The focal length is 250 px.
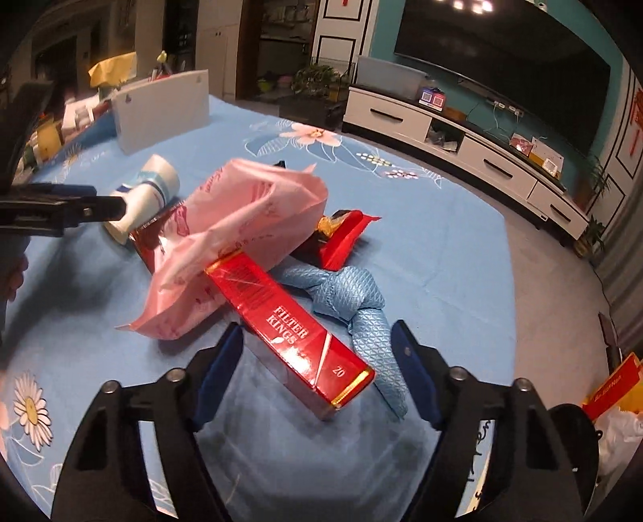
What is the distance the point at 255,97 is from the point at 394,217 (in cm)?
292.2

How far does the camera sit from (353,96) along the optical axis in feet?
4.634

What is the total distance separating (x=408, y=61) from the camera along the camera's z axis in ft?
4.162

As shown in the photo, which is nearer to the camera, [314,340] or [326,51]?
[314,340]

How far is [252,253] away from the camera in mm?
126

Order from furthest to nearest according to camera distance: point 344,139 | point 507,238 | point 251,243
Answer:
point 344,139, point 507,238, point 251,243

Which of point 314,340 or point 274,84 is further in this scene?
point 274,84

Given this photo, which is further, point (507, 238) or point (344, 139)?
point (344, 139)

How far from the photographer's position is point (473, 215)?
11.42 inches

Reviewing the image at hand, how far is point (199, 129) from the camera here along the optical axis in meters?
0.381

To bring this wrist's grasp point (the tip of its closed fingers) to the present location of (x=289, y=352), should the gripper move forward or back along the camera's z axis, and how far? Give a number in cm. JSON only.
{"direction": "back", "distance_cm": 3.9}

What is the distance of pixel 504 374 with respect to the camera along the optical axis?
5.55 inches

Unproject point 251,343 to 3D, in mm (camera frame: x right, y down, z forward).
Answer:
(-35, 43, 122)

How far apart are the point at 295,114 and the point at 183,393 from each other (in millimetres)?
1787

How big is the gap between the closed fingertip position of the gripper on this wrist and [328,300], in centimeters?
2.8

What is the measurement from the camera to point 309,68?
4.887 ft

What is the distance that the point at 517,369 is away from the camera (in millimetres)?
559

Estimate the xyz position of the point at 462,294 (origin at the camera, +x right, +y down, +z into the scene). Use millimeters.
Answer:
(129, 29, 193)

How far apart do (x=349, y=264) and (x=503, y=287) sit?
0.170 m

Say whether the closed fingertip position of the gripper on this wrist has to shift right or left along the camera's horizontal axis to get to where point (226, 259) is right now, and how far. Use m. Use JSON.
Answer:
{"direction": "left", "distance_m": 0.046}

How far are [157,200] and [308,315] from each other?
185 mm

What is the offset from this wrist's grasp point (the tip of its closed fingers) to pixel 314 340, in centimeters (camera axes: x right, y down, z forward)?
(-0.3, -0.5, -3.5)

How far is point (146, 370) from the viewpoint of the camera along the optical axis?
117 mm

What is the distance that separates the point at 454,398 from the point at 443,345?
109mm

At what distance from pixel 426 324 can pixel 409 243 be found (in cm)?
8.9

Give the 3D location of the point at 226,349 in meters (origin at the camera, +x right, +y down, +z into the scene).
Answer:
(-0.036, 0.034, 0.087)

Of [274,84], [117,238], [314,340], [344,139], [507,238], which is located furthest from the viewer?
[274,84]
